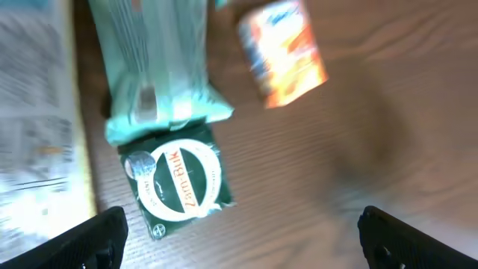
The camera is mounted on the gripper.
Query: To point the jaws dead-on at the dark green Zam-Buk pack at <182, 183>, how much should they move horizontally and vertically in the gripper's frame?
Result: Left by 3.9cm; down by 2.9cm
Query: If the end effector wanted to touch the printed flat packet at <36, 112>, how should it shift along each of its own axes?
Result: Left by 9.5cm; up by 3.2cm; forward by 3.5cm
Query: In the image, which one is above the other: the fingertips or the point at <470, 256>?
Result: The fingertips
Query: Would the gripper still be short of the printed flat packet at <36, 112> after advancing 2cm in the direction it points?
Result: Yes
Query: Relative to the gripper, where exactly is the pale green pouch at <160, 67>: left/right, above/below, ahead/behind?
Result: Left by 4.5cm; up by 4.6cm; forward by 7.1cm
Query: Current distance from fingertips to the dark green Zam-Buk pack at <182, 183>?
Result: 7.8cm
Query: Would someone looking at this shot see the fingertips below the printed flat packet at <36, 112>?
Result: Yes
